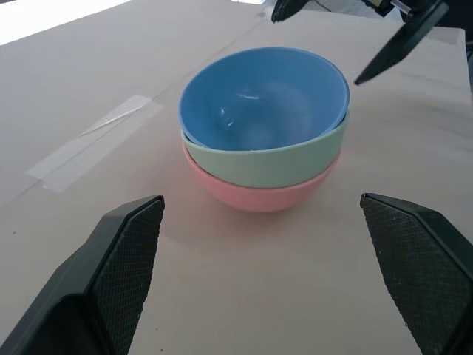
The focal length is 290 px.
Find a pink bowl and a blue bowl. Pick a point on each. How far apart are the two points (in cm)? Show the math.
Pink bowl: pixel (247, 199), depth ~ 20.8 cm
Blue bowl: pixel (259, 99), depth ~ 27.9 cm
Gap across the image ~ 9.2 cm
Depth gap = 27.9 - 20.8 = 7.1 cm
Straight-line distance = sqrt(gap across the image**2 + depth gap**2) = sqrt(9.2**2 + 7.1**2) = 11.6 cm
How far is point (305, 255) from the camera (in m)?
0.224
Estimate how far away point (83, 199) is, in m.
0.274
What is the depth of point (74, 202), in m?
0.271
